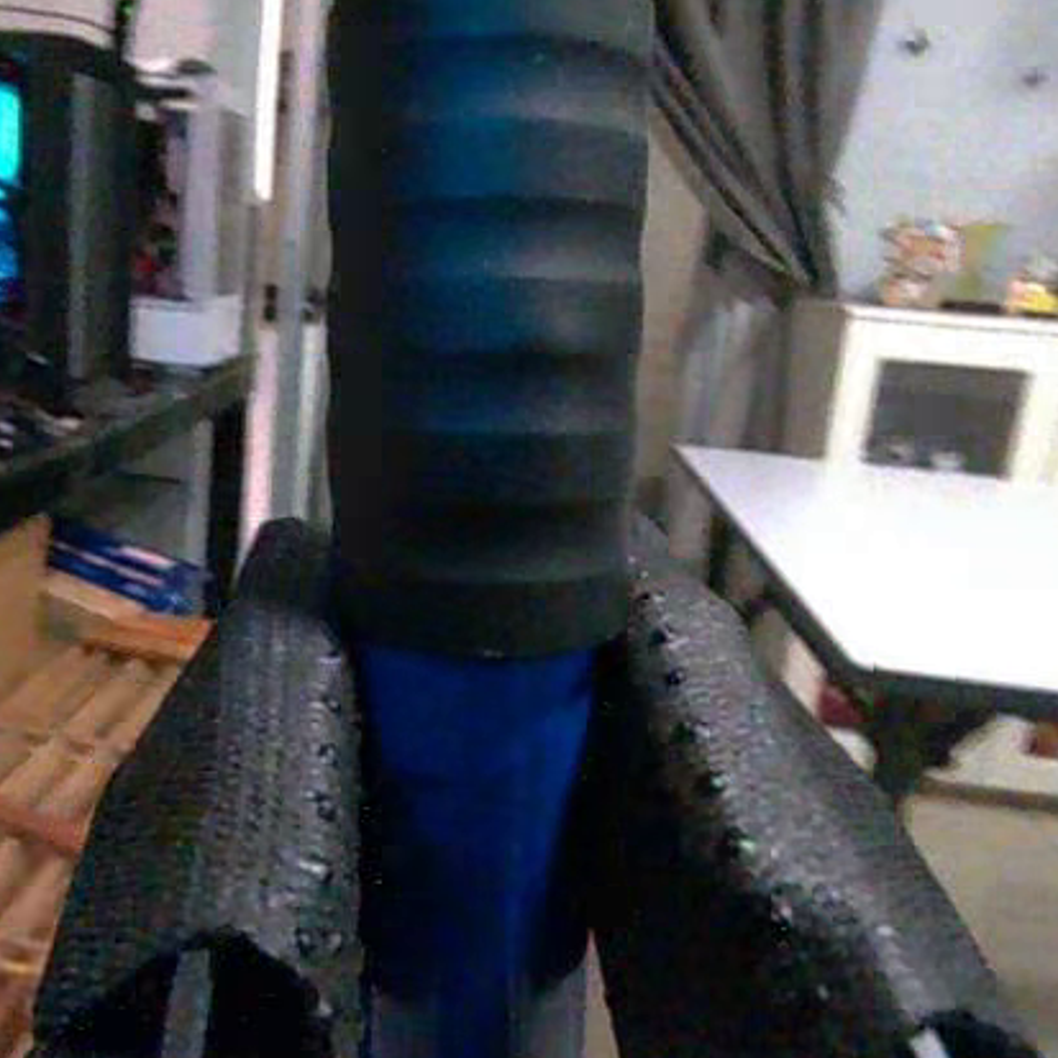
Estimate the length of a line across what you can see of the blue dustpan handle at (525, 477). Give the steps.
Real size ≈ 2.1 cm
Opposite edges: (332, 475), (634, 479)
Size in the image = sqrt((634 - 332)^2 + (479 - 475)^2) = 302 px
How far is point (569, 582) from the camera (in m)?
0.07
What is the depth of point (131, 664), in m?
1.10
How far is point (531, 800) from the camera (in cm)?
7.1
